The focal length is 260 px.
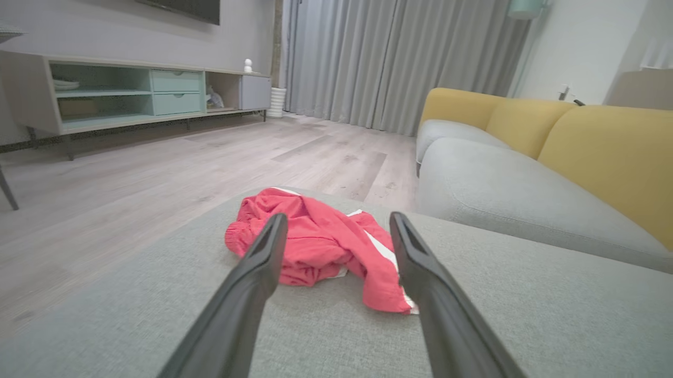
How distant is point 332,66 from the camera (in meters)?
3.50

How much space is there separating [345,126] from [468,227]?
10.464ft

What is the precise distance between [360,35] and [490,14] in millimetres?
1512

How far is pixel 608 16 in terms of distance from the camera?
4.923ft

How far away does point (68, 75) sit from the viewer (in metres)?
1.39

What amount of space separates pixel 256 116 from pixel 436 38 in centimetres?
238.5

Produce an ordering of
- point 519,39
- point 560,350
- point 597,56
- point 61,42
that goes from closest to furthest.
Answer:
point 560,350 < point 61,42 < point 597,56 < point 519,39

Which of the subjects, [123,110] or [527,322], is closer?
[527,322]

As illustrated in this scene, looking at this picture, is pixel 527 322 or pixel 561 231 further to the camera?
pixel 561 231

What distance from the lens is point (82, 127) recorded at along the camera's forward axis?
4.159 feet

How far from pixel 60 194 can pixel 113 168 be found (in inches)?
12.74

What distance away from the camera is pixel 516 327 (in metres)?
0.23

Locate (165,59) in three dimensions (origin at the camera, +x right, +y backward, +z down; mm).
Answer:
(-1324, -1950, -1101)

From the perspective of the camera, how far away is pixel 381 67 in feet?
11.01

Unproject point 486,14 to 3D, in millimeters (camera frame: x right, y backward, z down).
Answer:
(1725, -2869, -2140)

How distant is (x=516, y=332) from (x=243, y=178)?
1.38m

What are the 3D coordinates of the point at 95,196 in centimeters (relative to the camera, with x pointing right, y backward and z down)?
(-99.5, -103.1, -1.7)

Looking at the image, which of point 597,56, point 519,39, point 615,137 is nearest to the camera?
point 615,137

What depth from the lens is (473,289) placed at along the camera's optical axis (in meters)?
0.28

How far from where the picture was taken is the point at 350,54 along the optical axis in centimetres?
339.1

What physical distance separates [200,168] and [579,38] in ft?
9.11

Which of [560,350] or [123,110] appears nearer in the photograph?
[560,350]

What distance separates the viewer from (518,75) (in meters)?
2.86
